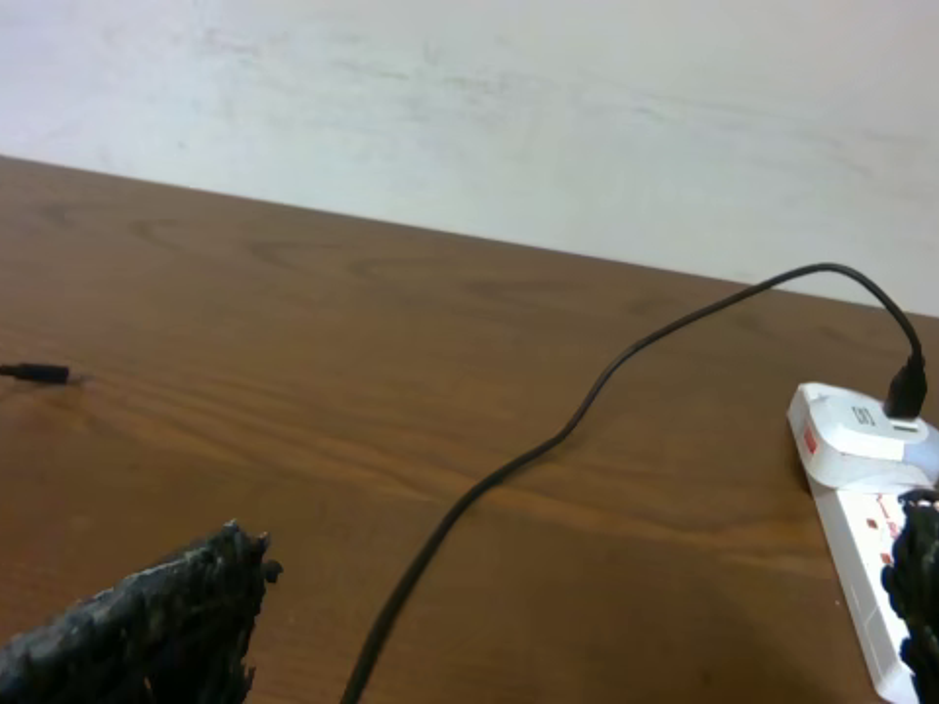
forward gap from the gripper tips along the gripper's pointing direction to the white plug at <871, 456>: 194 mm
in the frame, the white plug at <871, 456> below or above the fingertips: above
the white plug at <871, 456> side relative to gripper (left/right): right
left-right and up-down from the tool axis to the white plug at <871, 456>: 154 mm to the right, 109 mm down
